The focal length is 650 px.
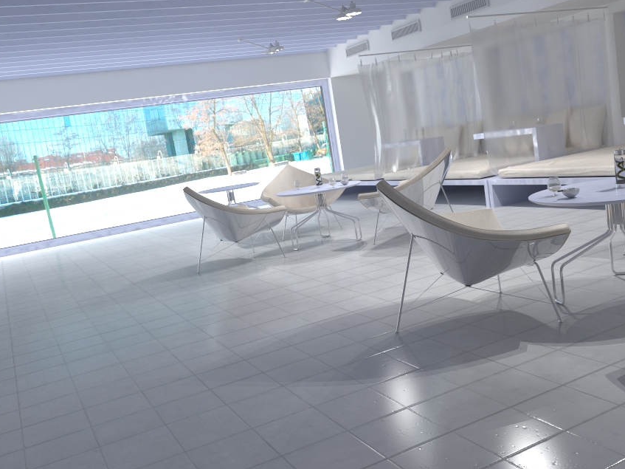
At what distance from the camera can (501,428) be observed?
2.09 metres

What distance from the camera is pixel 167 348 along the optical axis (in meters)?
3.61

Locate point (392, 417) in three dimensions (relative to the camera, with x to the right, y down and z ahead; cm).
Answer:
(28, 64, 230)

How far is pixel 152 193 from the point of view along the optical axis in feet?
39.6

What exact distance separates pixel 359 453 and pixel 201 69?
9.28 metres

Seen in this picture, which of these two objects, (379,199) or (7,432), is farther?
(379,199)

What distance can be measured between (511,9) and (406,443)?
257 inches

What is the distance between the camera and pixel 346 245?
596cm

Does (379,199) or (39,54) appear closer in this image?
(379,199)

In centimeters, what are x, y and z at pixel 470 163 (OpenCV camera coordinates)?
(194, -87, 797)

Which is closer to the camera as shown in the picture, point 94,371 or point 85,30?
point 94,371

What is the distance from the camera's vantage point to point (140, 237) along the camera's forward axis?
930 cm

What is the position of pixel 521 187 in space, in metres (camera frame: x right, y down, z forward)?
(2.25, -0.50, 6.97)

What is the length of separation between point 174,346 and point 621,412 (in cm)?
233

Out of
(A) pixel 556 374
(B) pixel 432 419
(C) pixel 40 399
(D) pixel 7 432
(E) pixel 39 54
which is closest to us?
(B) pixel 432 419

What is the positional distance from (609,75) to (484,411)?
21.3 feet

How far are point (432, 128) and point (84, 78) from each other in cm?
516

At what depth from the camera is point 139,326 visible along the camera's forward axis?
4182 mm

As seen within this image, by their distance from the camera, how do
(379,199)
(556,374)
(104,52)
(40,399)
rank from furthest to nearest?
(104,52)
(379,199)
(40,399)
(556,374)

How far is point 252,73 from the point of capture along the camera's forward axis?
35.8 feet

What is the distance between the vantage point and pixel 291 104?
13.2 metres

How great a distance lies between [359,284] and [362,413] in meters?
2.03

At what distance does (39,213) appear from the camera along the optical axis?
11287mm
